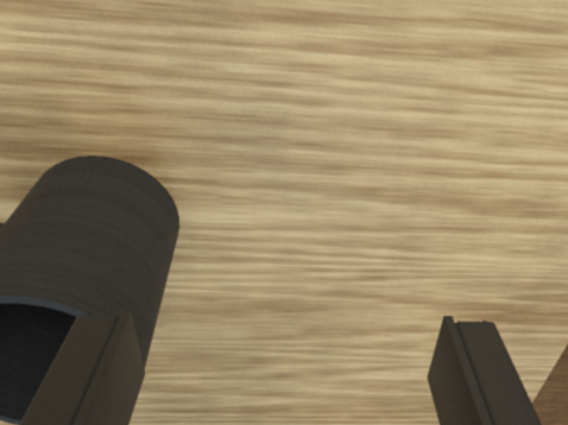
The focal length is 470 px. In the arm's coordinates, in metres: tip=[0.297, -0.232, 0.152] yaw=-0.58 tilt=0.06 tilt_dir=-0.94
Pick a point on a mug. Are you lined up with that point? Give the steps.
Mug: pixel (79, 265)
Going straight down, the gripper lands at: (276, 103)
Error right in the image ≈ -0.063 m
Error up in the image ≈ -0.027 m
Image right, in the arm's axes = (cos(yaw), sin(yaw)) = (cos(-0.58), sin(-0.58)) = (0.836, -0.548)
Image up, in the arm's axes = (-sin(yaw), cos(yaw)) = (0.548, 0.836)
Move = error right × image right + error up × image up = -0.063 × (0.836, -0.548) + (-0.027) × (0.548, 0.836) = (-0.067, 0.012) m
Target = tip + move = (0.297, -0.232) + (-0.067, 0.012) = (0.230, -0.220) m
Length of the move = √((-0.067)² + 0.012²) = 0.068 m
Lined up (within 0.02 m)? 0.068 ≥ 0.02, so no
